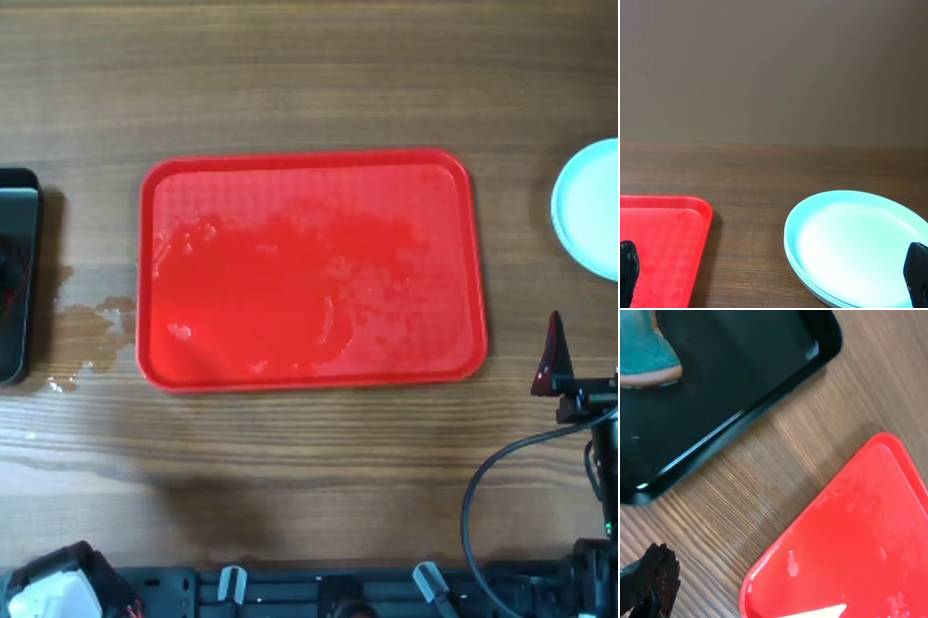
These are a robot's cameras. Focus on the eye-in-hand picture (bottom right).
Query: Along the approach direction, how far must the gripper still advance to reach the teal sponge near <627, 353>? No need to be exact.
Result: Approximately 15 centimetres.
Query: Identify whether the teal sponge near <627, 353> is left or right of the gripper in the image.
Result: Hmm, left.
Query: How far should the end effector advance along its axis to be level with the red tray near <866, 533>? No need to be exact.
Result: Something like 23 centimetres.
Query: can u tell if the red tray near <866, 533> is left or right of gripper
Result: Confirmed: right.
